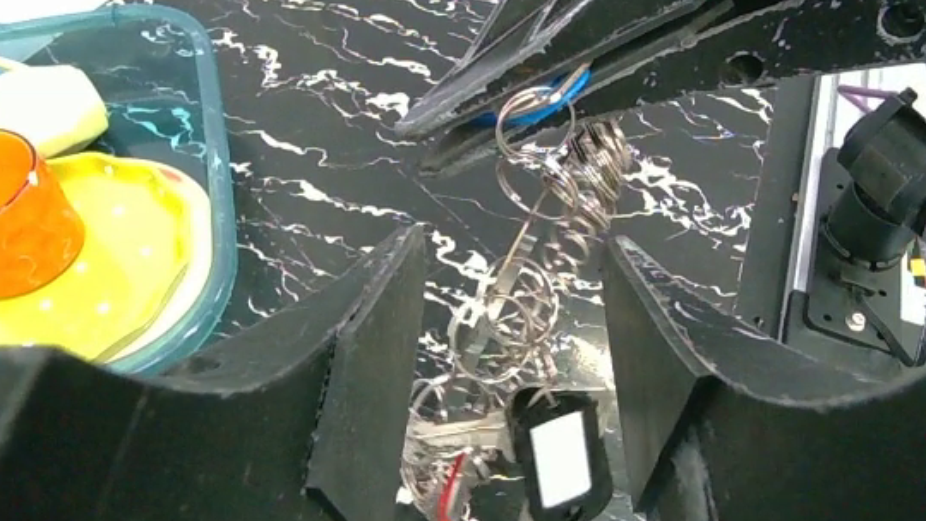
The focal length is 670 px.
To bring the tool in line with the yellow plate at (117, 287), nudge it left.
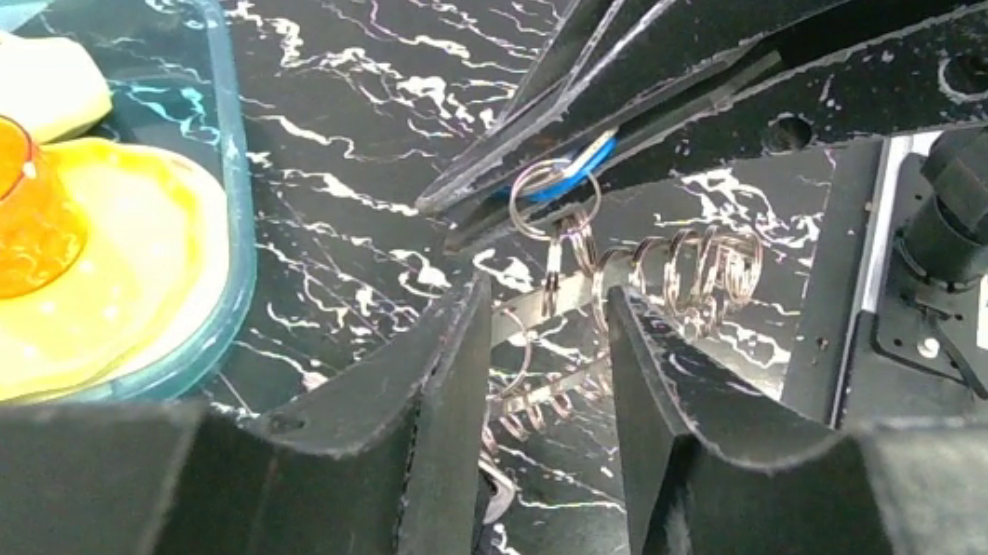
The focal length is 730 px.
To bring the tool in line with the yellow plate at (62, 336), nudge it left.
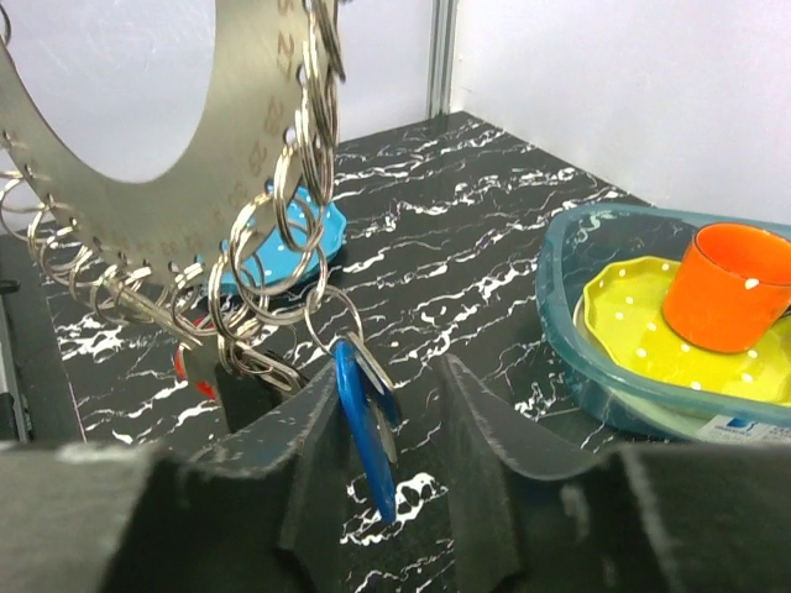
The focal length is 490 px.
To bring the tool in line with the orange cup at (729, 293), nudge it right.
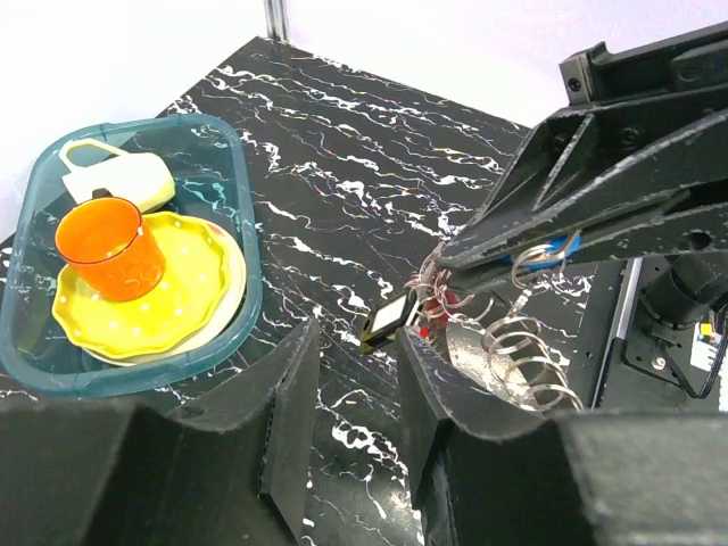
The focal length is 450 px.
To bring the tool in line with the yellow plate at (148, 324), nudge it left.
